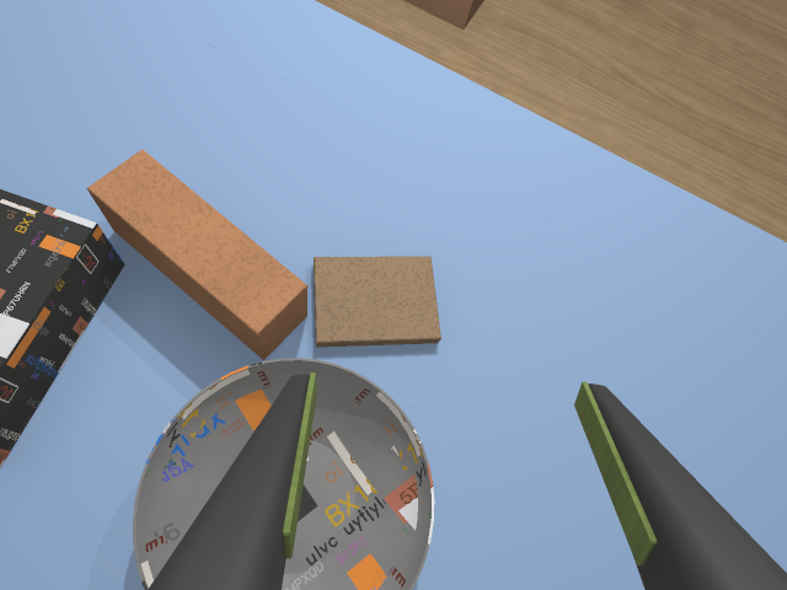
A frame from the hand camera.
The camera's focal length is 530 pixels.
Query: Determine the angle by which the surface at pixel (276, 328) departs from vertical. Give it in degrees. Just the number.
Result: 0
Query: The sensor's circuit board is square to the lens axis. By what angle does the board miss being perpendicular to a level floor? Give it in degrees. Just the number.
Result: 65
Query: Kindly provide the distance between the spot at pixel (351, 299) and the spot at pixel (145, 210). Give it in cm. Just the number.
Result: 15.1
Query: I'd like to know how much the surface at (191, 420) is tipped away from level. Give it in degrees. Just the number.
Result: 54
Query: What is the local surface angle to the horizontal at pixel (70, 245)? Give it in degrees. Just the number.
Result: 1
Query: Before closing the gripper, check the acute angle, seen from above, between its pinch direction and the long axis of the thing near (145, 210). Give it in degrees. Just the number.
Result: 37
